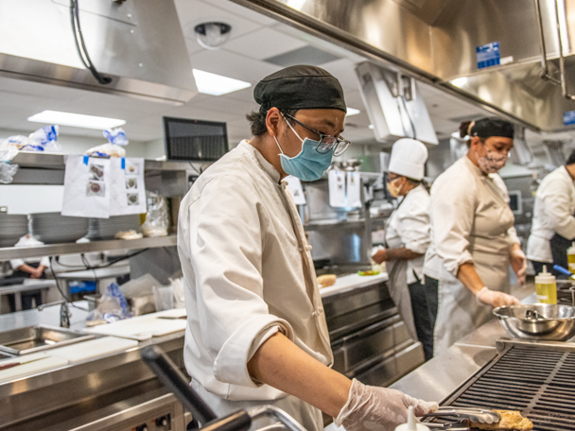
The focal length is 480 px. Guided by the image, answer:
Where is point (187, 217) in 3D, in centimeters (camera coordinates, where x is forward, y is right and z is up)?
(115, -24, -1)

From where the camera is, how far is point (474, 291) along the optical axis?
2.22 meters

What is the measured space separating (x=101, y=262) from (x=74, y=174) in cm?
597

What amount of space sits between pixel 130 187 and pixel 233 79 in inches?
135

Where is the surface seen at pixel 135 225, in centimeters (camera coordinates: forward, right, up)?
(277, -87, -6)

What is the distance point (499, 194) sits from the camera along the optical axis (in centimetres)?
279

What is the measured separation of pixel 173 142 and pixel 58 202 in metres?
7.00

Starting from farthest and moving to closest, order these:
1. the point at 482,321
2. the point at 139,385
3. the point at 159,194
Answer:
1. the point at 159,194
2. the point at 482,321
3. the point at 139,385

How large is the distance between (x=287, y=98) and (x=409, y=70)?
1.69 metres

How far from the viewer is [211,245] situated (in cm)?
100

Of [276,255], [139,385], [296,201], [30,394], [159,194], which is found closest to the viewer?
[276,255]

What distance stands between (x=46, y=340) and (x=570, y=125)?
4.68 m

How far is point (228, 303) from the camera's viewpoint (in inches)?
37.4

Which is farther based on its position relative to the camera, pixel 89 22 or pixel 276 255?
pixel 89 22

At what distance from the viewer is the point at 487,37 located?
2668mm

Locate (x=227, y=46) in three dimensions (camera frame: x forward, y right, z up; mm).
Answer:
(4564, -566, 1590)

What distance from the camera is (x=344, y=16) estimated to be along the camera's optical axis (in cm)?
206

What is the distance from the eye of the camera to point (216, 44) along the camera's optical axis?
412cm

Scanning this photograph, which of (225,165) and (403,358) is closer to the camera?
(225,165)

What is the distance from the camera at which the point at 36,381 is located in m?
1.75

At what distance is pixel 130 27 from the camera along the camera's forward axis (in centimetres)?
219

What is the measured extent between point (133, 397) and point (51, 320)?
3.71 feet

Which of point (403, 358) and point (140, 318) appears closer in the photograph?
point (140, 318)
